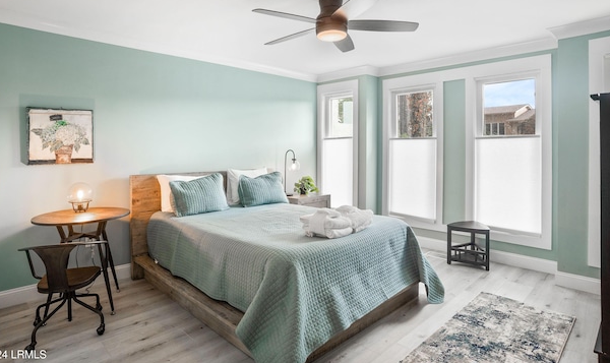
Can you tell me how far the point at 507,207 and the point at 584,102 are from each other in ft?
4.53

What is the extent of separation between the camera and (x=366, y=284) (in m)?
2.68

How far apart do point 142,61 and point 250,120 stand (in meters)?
1.55

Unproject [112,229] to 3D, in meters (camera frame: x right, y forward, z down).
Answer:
(-2.05, 3.76, 0.51)

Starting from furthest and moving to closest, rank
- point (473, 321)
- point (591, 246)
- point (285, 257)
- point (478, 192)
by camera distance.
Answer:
point (478, 192)
point (591, 246)
point (473, 321)
point (285, 257)

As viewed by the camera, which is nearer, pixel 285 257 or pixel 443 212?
pixel 285 257

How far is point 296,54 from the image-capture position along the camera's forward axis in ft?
14.6

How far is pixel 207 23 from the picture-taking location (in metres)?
3.34

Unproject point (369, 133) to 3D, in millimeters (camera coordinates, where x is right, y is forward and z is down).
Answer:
(953, 5274, -708)

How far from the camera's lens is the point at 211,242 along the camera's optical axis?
284 centimetres

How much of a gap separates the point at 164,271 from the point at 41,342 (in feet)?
3.41

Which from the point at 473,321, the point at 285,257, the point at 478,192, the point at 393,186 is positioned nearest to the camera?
the point at 285,257

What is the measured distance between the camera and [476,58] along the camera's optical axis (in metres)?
4.38

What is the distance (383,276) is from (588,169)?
238 centimetres

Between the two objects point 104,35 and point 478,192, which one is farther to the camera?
point 478,192

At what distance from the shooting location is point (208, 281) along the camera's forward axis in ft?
9.06

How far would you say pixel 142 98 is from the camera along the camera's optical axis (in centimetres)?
391

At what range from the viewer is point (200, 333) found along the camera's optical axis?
2.70m

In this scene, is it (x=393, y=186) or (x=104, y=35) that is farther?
(x=393, y=186)

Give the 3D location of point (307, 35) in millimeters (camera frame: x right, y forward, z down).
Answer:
(25, 3710, -1531)

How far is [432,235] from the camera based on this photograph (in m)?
4.95

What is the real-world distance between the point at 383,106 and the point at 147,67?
10.7 ft

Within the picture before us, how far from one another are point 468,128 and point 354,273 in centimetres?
289
